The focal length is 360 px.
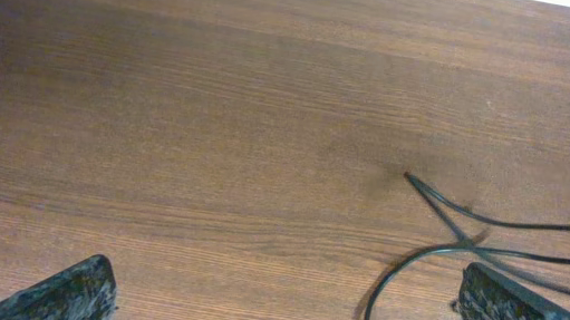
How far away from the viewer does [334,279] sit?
0.374 m

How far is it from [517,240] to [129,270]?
0.417 metres

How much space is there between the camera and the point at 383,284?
1.228ft

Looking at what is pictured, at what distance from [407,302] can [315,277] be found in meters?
0.099

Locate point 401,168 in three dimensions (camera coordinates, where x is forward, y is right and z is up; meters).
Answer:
(0.421, 0.136, -0.010)

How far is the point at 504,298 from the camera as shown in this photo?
7.8 centimetres

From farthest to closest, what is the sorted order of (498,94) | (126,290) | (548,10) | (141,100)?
(548,10) > (498,94) > (141,100) > (126,290)

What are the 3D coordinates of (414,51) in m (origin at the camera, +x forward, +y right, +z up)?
(0.480, 0.175, 0.146)

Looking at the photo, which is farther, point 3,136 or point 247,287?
point 3,136

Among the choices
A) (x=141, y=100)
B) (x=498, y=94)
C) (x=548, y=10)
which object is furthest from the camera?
(x=548, y=10)

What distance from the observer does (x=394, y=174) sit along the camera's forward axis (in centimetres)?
41.7

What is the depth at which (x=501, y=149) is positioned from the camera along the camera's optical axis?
0.437 m

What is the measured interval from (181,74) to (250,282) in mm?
258

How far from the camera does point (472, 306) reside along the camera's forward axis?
0.298ft

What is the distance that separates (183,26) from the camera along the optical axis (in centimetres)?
47.0

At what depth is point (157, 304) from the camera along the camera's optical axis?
356 millimetres

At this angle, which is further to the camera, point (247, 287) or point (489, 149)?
point (489, 149)

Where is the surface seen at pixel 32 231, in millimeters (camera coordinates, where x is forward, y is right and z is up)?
(372, -255, -72)

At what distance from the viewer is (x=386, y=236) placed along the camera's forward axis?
0.392m

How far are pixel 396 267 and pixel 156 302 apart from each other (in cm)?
24.5

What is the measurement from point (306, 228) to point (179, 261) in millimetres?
135

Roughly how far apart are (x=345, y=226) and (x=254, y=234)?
0.320ft

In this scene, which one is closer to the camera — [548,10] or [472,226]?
[472,226]
